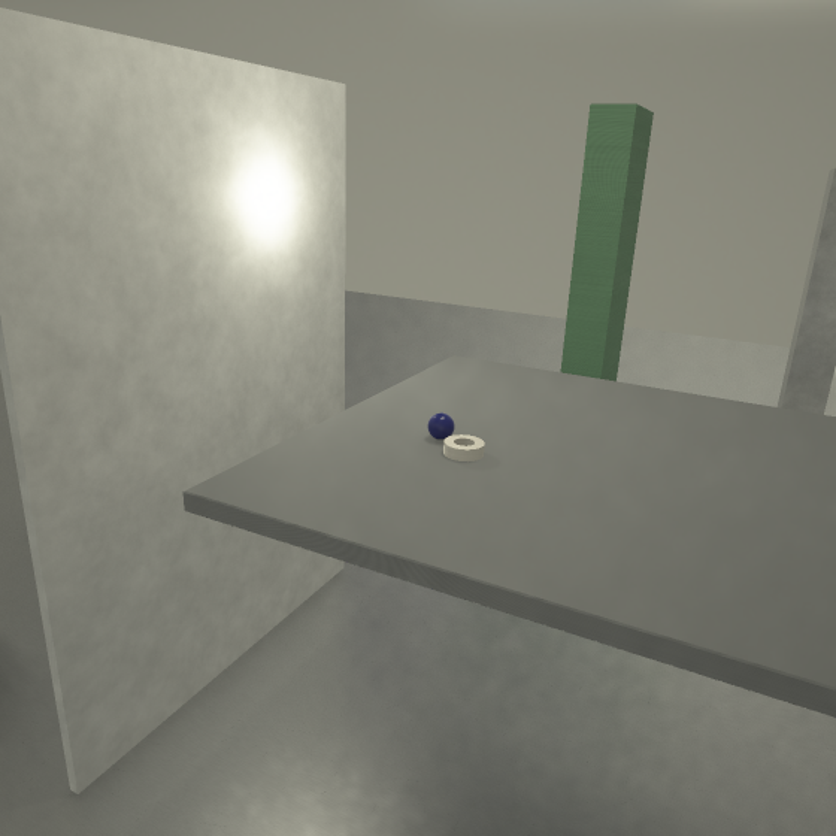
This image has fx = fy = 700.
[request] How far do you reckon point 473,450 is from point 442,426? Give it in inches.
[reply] 3.2 inches
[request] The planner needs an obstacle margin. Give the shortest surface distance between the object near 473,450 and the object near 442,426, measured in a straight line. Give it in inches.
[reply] 0.6 inches
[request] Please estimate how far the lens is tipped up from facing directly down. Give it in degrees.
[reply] 70 deg
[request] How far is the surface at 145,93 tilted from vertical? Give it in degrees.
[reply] 0 deg
